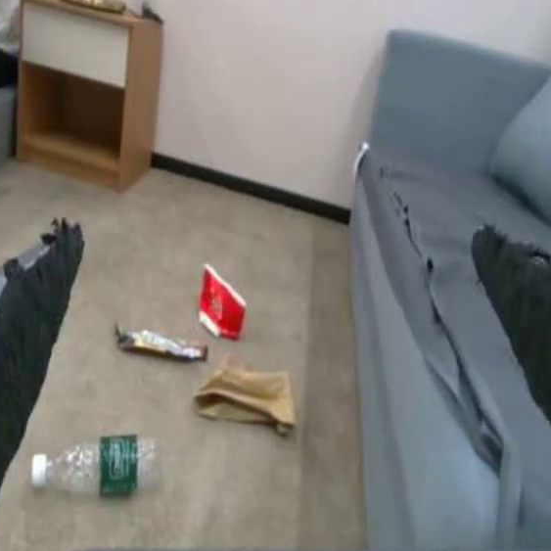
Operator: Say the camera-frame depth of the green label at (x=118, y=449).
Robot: 69.7 centimeters
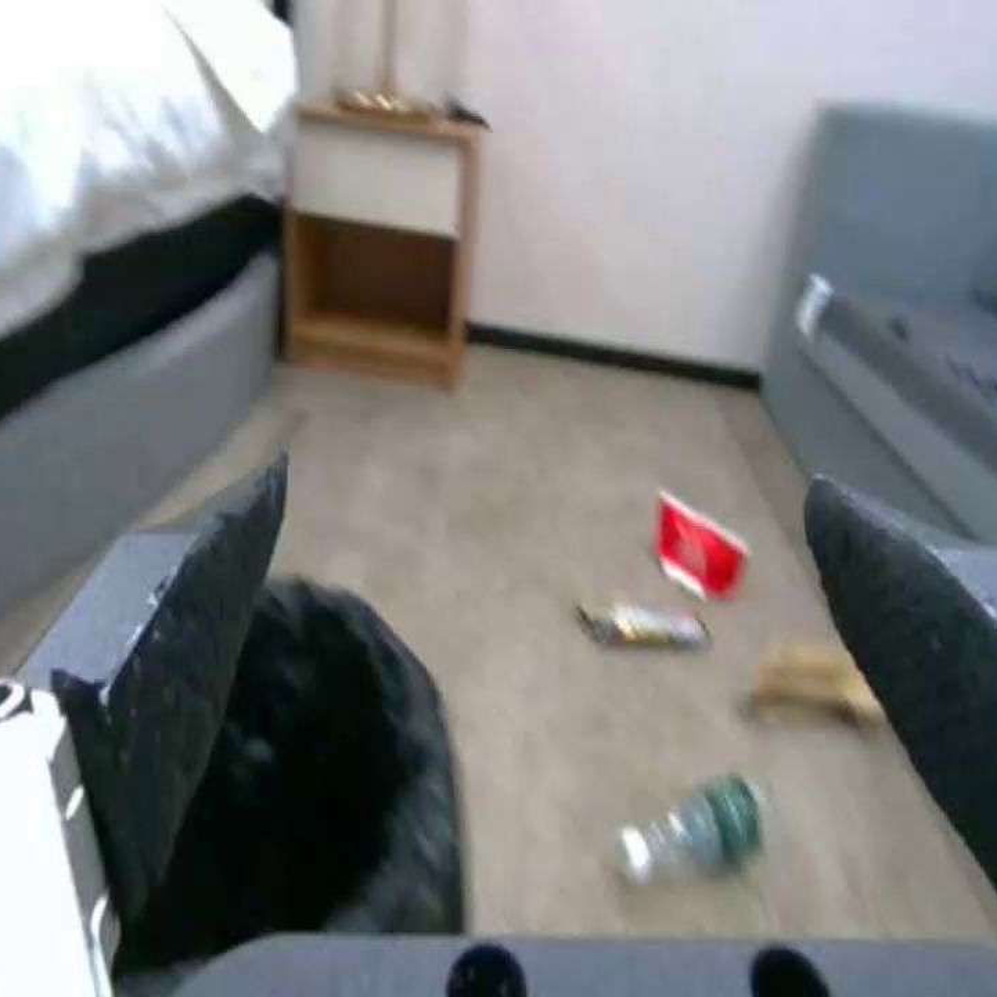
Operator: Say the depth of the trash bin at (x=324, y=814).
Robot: 50.0 centimeters
